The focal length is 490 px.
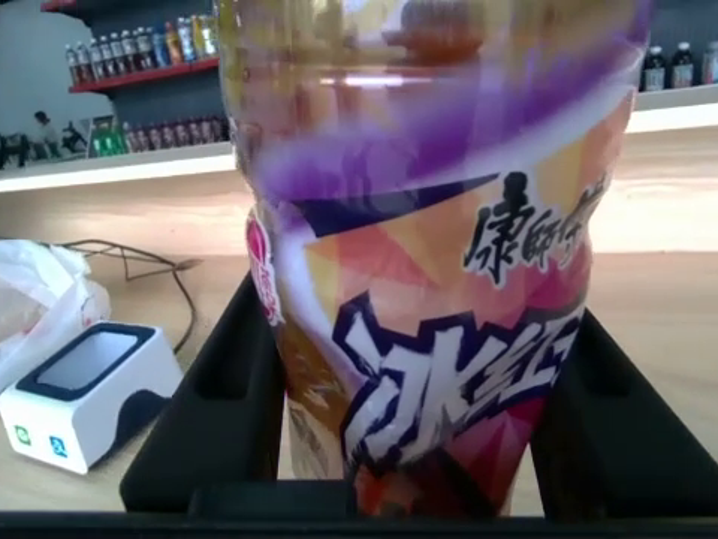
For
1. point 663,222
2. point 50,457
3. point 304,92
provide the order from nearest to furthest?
point 304,92 < point 50,457 < point 663,222

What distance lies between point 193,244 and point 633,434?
2.538ft

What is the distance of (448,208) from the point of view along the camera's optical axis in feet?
0.208

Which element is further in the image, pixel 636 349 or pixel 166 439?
pixel 636 349

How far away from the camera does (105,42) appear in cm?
240.6

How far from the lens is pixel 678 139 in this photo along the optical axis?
0.461 meters

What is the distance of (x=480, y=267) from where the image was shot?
6.7 cm

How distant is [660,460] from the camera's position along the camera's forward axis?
0.068m

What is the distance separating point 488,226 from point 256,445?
46 mm

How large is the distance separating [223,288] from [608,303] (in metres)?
0.469

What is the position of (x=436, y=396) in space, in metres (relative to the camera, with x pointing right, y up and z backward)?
(0.012, -0.020, -0.076)

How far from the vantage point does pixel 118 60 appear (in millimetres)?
2422

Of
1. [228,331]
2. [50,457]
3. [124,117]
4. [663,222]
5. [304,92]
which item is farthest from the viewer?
[124,117]

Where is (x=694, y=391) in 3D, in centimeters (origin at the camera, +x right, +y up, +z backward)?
(23.5, -8.5, -33.8)

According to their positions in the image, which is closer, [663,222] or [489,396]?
[489,396]

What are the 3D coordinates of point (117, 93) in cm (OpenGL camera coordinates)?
(-123.9, 90.2, -250.5)

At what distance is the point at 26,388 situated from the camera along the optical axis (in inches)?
14.81

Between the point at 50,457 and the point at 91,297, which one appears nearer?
the point at 50,457

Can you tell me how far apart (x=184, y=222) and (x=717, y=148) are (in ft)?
2.254

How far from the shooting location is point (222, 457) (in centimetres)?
6.9

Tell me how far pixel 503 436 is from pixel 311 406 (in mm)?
34

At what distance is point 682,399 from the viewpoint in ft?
1.091

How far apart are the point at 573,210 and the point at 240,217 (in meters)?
0.693
